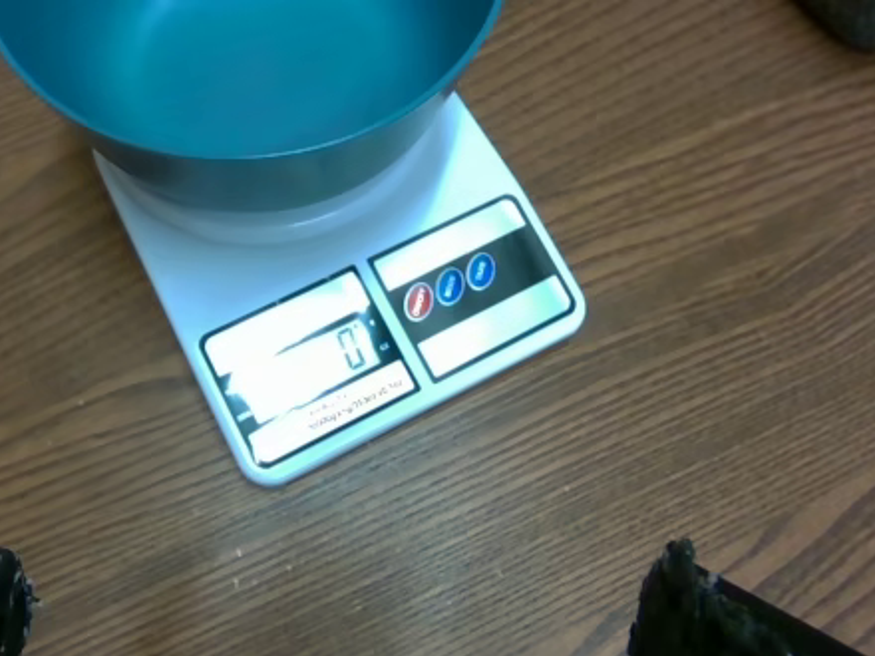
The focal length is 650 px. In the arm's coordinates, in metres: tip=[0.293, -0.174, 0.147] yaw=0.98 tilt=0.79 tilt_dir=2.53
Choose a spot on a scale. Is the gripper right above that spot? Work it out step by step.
Scale: pixel (352, 305)
Where the gripper would land: (332, 585)
Offset right in the image ≈ 0.006 m
Offset up in the image ≈ 0.103 m
Image right, in the arm's axes = (cos(yaw), sin(yaw)) = (cos(0.98), sin(0.98)) = (0.557, 0.830)
Image up, in the arm's axes = (-sin(yaw), cos(yaw)) = (-0.830, 0.557)
Move = offset right × image right + offset up × image up = 0.006 × (0.557, 0.830) + 0.103 × (-0.830, 0.557) = (-0.082, 0.062) m
Goal = tip + move = (0.293, -0.174) + (-0.082, 0.062) = (0.211, -0.112) m
Length of the move = √((-0.082)² + 0.062²) = 0.103 m
Lined up (within 0.02 m)? 0.103 ≥ 0.02, so no
